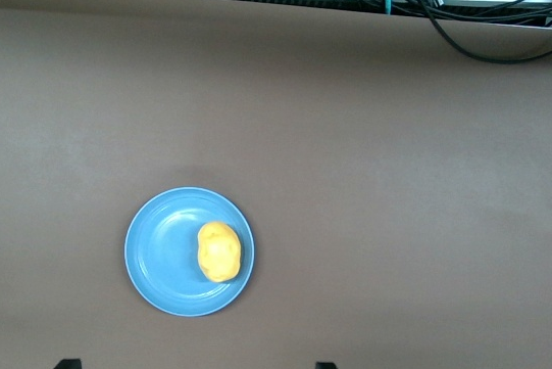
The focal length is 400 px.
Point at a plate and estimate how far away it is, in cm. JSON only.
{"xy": [162, 255], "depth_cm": 62.0}
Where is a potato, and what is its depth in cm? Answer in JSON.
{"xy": [218, 250], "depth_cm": 53.2}
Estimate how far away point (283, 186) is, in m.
0.62
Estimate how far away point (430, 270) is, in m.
0.62
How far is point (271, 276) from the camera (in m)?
0.62
